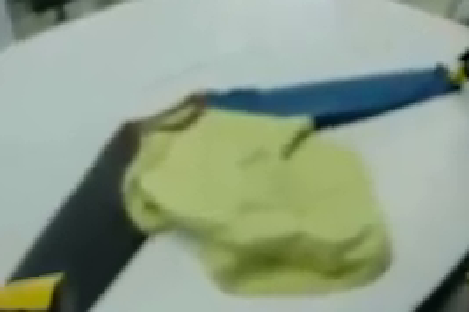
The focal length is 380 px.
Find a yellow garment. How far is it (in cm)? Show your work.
Location: (274, 202)
Opposite edges: (125, 201), (375, 201)
Span in the image = 375 − 125 = 250 px
Actual span ≈ 28.9 cm
Distance = focal length × actual span ÷ span in the image = 380 × 28.9 ÷ 250 = 43.9 cm
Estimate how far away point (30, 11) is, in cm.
265.1
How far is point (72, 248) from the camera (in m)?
0.373
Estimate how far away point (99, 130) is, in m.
0.559
